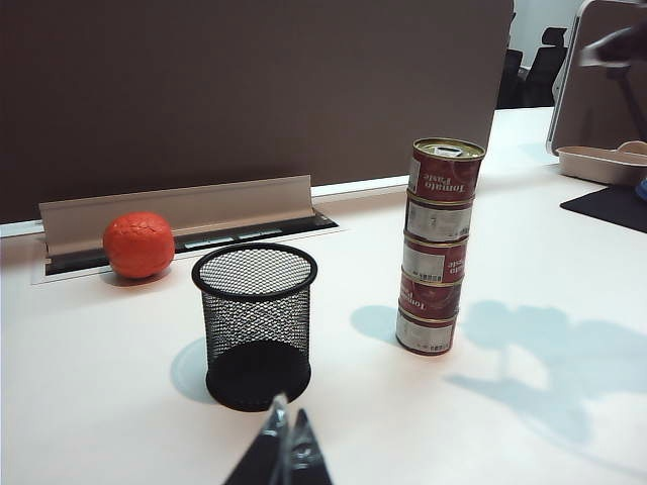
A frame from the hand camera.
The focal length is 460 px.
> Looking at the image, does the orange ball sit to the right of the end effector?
nope
